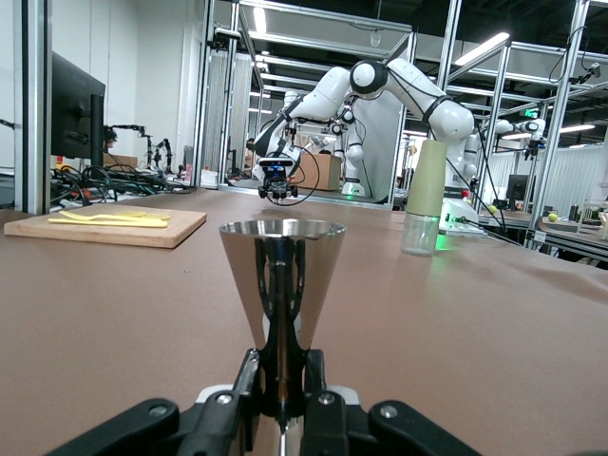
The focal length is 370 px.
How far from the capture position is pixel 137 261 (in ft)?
1.571

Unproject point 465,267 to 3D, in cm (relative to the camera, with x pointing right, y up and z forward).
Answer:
(29.6, -6.6, 68.7)

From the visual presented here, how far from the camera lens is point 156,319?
31.4 cm

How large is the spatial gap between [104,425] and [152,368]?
14.7 centimetres

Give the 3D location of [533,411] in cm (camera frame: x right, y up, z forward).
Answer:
(15.0, -11.9, 24.1)

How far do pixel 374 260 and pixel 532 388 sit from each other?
398mm

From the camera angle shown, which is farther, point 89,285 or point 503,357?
point 89,285

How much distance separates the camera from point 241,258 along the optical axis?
0.406 ft

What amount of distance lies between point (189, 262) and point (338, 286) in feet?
0.674

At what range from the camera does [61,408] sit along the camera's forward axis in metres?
0.193

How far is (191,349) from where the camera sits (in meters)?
0.271

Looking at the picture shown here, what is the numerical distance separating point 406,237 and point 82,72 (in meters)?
1.249

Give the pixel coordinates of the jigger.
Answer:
[281,275]

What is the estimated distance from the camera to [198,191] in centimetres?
168.8

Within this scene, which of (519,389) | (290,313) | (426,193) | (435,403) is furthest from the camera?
(426,193)

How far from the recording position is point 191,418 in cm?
11.4

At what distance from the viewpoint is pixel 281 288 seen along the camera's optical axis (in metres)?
0.120

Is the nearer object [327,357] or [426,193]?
[327,357]
